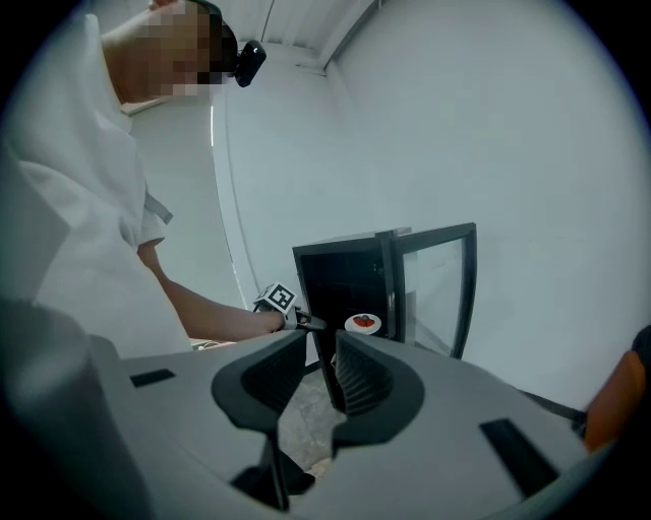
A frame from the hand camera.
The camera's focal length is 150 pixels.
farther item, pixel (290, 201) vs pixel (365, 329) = pixel (290, 201)
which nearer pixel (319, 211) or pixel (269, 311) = pixel (269, 311)
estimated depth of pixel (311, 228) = 872mm
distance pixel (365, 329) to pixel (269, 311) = 412mm
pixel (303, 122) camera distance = 738mm
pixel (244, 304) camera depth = 826mm
